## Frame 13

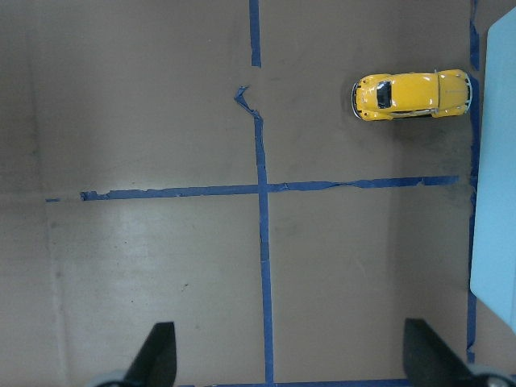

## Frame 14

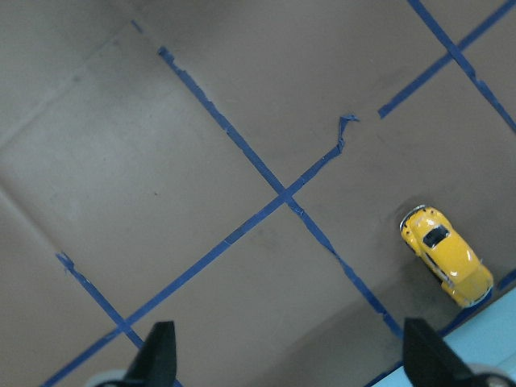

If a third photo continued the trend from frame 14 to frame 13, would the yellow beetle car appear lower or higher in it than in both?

Higher

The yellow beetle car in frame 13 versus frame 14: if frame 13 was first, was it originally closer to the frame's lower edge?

No

